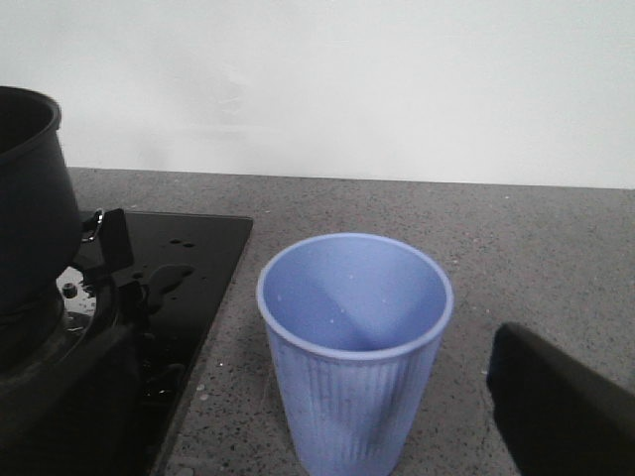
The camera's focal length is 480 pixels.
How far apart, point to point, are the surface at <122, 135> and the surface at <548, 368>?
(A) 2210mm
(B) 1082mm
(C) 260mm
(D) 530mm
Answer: (D) 530mm
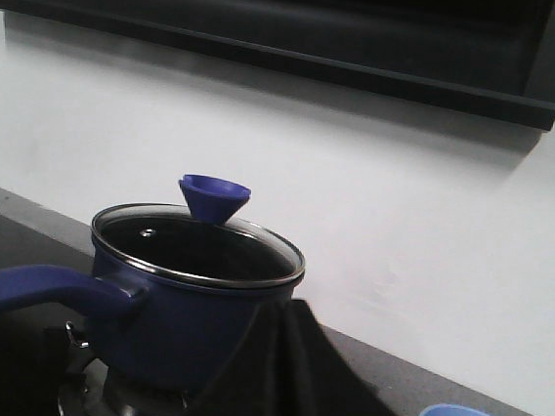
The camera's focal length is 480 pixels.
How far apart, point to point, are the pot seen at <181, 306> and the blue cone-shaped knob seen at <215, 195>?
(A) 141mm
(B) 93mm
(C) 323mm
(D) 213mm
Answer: (B) 93mm
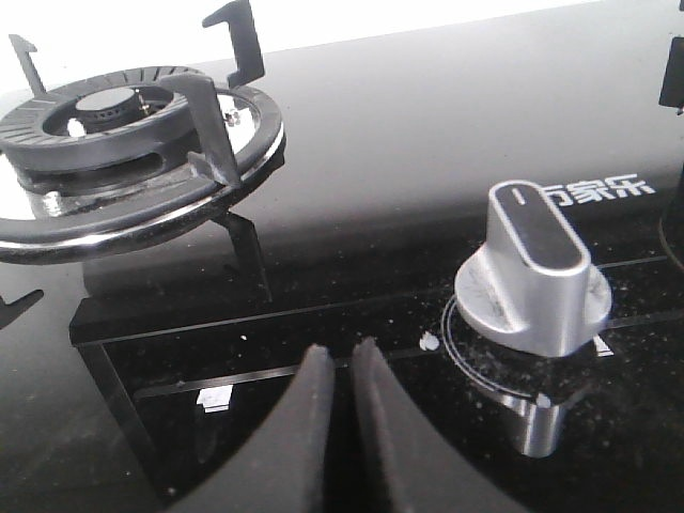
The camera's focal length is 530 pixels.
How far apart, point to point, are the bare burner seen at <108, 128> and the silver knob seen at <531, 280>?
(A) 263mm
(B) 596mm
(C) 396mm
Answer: (A) 263mm
